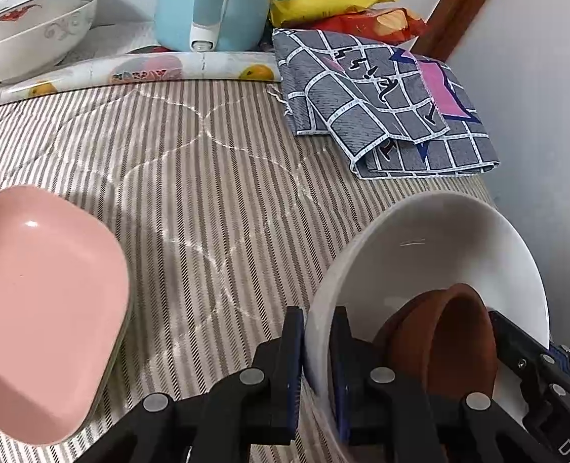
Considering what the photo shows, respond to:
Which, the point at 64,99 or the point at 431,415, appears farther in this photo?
the point at 64,99

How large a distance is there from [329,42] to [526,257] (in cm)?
29.3

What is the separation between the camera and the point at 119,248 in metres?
0.157

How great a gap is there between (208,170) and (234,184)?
0.084ft

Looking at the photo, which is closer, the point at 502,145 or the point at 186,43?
the point at 186,43

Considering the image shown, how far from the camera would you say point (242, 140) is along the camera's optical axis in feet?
0.898

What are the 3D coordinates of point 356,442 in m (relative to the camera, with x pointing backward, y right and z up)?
(-0.063, 0.016, -0.052)

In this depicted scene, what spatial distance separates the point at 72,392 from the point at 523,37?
2.253 ft

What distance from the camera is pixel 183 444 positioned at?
6.3 centimetres

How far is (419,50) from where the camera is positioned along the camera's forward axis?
0.517 meters

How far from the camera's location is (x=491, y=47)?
0.391 m

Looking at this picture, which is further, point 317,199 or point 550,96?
point 550,96

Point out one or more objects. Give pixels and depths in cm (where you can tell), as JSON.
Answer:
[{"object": "pink plate", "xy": [26, 310]}, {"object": "white bowl", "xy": [426, 249], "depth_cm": 13.3}]

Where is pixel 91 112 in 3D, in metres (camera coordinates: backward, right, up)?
(-0.247, -0.193, 0.116)

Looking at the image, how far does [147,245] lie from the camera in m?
0.203

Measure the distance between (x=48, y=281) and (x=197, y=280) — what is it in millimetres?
105

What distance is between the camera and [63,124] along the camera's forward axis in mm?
232

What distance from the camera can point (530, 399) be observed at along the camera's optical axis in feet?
0.271
